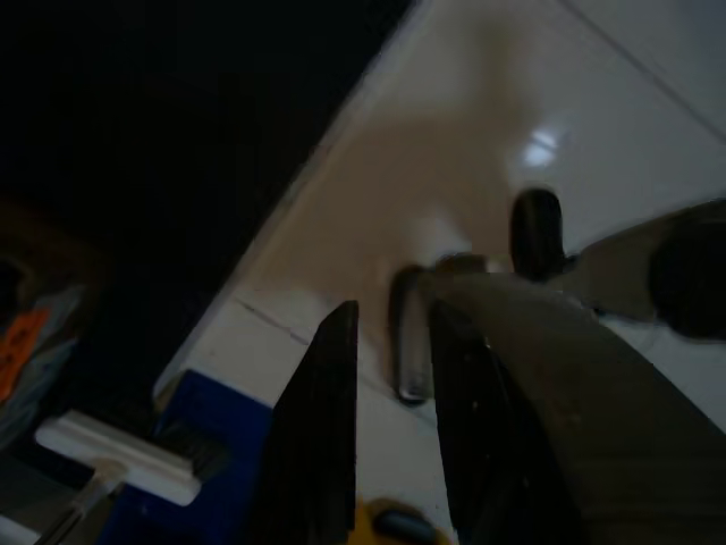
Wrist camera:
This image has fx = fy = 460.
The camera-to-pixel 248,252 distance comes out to 0.638 meters.
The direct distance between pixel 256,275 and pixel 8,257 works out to 0.278 meters.
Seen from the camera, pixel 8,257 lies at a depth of 0.453 meters.
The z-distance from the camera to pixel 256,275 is 0.646 meters.
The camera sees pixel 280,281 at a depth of 0.651 meters.
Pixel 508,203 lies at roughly 0.657 meters from the camera.
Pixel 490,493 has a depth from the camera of 0.078 meters.
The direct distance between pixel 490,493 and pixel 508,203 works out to 0.620 meters.
